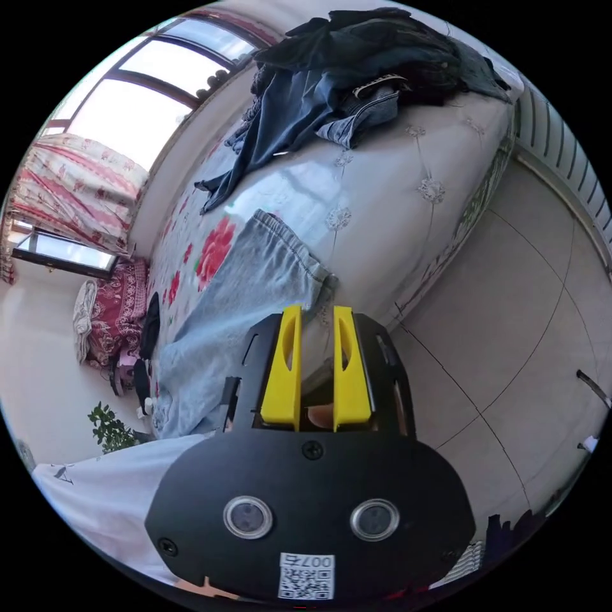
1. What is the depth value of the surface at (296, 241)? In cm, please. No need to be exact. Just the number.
21
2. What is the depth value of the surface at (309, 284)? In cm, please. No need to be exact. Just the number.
18
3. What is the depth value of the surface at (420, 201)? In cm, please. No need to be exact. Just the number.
14
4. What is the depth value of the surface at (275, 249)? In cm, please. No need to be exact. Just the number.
23
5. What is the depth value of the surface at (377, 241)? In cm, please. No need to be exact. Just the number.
16
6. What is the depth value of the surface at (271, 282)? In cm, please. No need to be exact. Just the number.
22
